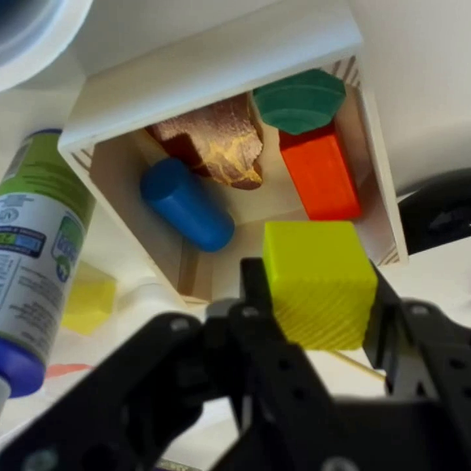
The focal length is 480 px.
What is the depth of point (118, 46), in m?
0.228
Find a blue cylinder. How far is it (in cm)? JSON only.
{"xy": [187, 204], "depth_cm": 24.5}
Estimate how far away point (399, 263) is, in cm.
24.1
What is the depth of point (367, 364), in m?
0.429
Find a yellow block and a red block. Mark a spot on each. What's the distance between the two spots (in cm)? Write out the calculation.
Yellow block: pixel (317, 271), depth ≈ 14.4 cm
Red block: pixel (322, 172), depth ≈ 23.6 cm
Gap across the image ≈ 4.8 cm
Depth gap = 23.6 - 14.4 = 9.2 cm
Total distance = √(gap across the image² + depth gap²) = √(4.8² + 9.2²) = 10.4 cm
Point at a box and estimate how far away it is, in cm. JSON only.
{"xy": [214, 63], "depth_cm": 18.9}
